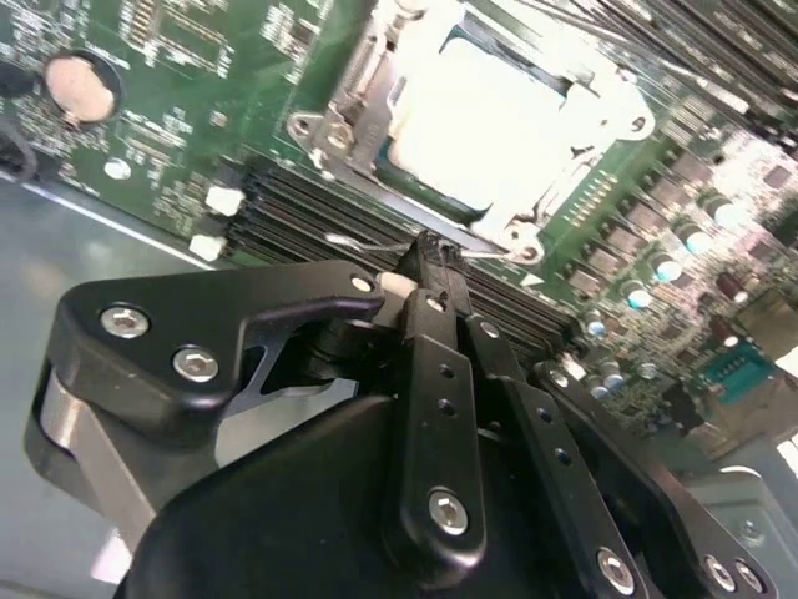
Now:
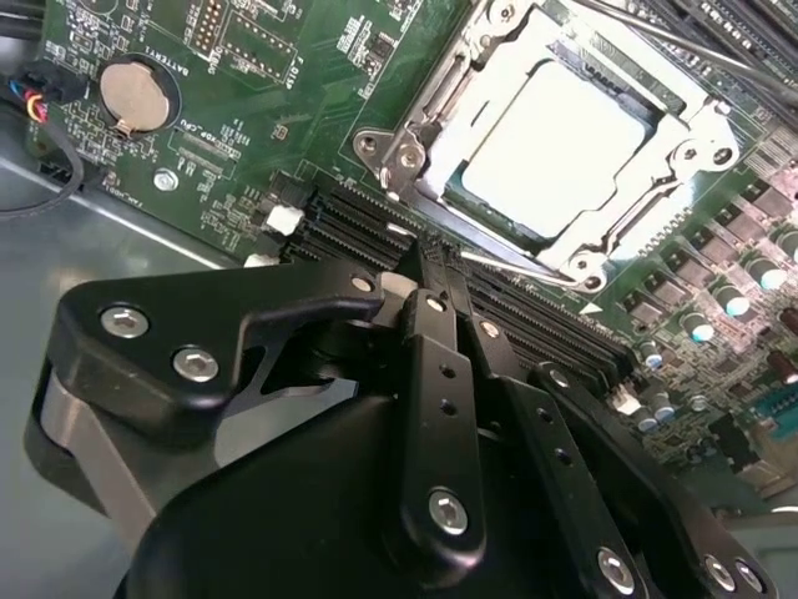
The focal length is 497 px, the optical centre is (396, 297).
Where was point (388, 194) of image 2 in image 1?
[323, 173]
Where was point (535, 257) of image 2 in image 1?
[469, 230]
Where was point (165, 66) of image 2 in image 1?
[106, 60]
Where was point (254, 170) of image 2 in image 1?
[198, 156]
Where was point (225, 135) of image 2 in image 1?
[168, 124]
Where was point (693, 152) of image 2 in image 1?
[608, 121]
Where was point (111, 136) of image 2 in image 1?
[63, 129]
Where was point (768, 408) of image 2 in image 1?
[715, 373]
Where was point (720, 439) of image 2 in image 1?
[671, 406]
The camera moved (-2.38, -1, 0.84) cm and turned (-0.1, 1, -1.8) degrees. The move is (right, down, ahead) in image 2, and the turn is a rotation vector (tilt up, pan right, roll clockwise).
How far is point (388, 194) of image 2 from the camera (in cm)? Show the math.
In image 1: (323, 173)
Lens distortion: small
Without the rotation = (323, 173) rotated by (0.1, -1, 1.8) degrees = (318, 169)
Shift in x = 318 − 388 = -70 px
Pixels from centre = 318 − 396 = -78 px
Depth = (focal length × move right − pixels from centre × move ahead) / shift = (497 × (-2.38) − (-78) × 0.84) / (-70) = (-1182.86 − (-65.52)) / (-70) = -1117.34 / (-70) = 16.0 cm
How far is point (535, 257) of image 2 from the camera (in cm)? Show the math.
In image 1: (469, 230)
Lens distortion: small
Without the rotation = (469, 230) rotated by (0.1, -1, 1.8) degrees = (462, 231)
Shift in x = 462 − 535 = -73 px
Pixels from centre = 462 − 396 = 66 px
Depth = (focal length × move right − pixels from centre × move ahead) / shift = (497 × (-2.38) − 66 × 0.84) / (-73) = (-1182.86 − 55.44) / (-73) = -1238.3 / (-73) = 17.0 cm
